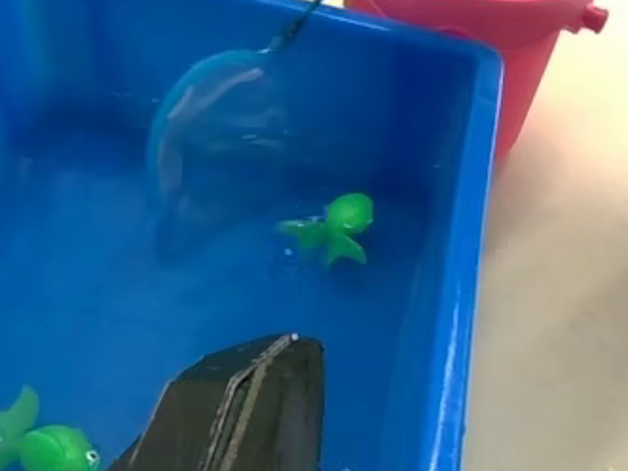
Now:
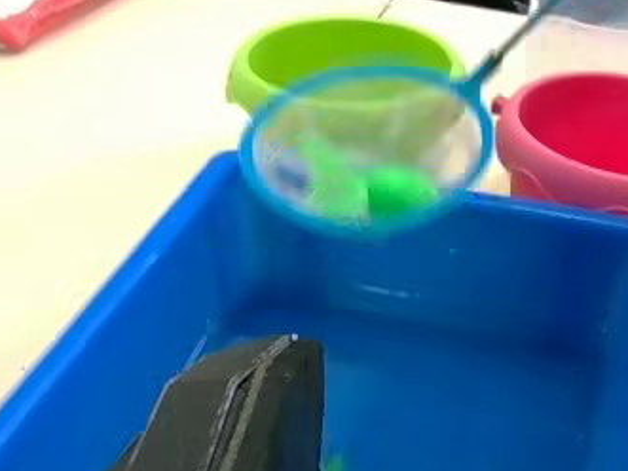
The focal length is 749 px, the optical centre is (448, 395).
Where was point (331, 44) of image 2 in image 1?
out of view
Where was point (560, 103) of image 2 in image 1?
out of view
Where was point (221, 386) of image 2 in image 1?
on the gripper
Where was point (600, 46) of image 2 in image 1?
out of view
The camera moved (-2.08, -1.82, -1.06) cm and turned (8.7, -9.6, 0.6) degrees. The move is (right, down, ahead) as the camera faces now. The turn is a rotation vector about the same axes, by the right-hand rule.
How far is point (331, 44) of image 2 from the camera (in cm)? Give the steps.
Match in image 1: out of view, so can't triangulate
Estimated depth: about 40.9 cm
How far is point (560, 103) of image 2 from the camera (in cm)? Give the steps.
Match in image 1: out of view, so can't triangulate
Estimated depth: about 37.1 cm
